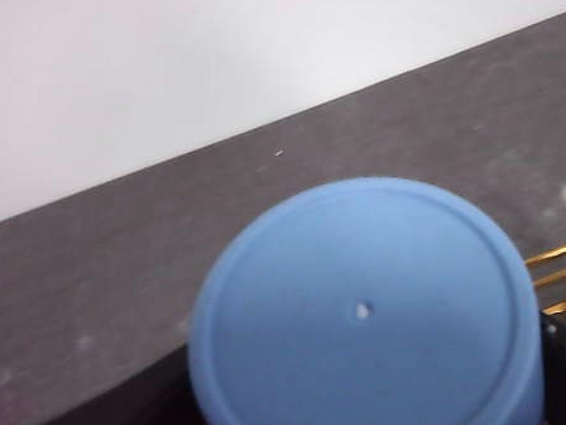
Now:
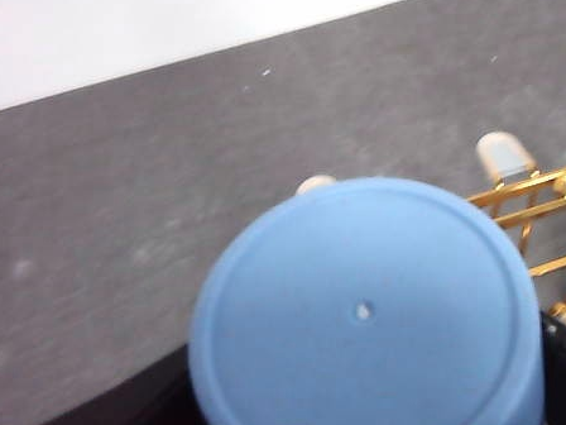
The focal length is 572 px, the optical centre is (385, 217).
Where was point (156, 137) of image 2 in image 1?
[188, 218]
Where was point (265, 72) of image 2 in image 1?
[278, 153]
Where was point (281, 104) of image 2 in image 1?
[293, 181]
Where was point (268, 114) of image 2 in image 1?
[283, 191]
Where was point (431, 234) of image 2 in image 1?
moved
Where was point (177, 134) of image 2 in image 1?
[206, 215]
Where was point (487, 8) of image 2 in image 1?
[471, 78]
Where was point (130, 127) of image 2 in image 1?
[165, 210]
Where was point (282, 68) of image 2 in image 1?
[293, 147]
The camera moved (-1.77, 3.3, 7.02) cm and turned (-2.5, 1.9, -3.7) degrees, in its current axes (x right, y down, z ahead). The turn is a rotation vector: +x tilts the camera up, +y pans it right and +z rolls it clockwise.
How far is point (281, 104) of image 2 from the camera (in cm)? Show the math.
Match in image 1: (293, 181)
Lens distortion: small
Without the rotation = (293, 181) rotated by (2.5, -1.9, 3.7) degrees = (276, 149)
Shift in y = 149 − 104 = 45 px
Pixels from centre = 149 − 217 = -68 px
Depth = (focal length × move down − pixels from centre × move ahead) / shift = (572 × 3.3 − (-68) × 7.02) / 45 = (1887.6 − (-477.36)) / 45 = 2364.96 / 45 = 52.6 cm
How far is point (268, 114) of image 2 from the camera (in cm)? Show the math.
Match in image 1: (283, 191)
Lens distortion: small
Without the rotation = (283, 191) rotated by (2.5, -1.9, 3.7) degrees = (266, 158)
Shift in y = 158 − 114 = 44 px
Pixels from centre = 158 − 217 = -59 px
Depth = (focal length × move down − pixels from centre × move ahead) / shift = (572 × 3.3 − (-59) × 7.02) / 44 = (1887.6 − (-414.18)) / 44 = 2301.78 / 44 = 52.3 cm
